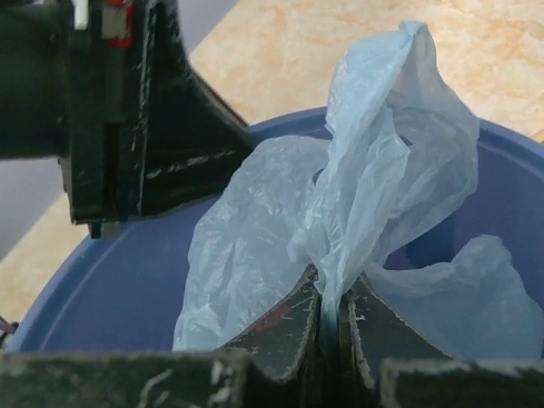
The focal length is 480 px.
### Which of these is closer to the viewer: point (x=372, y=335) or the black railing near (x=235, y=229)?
No black railing in view

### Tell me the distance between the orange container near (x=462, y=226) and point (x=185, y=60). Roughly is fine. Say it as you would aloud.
No orange container visible

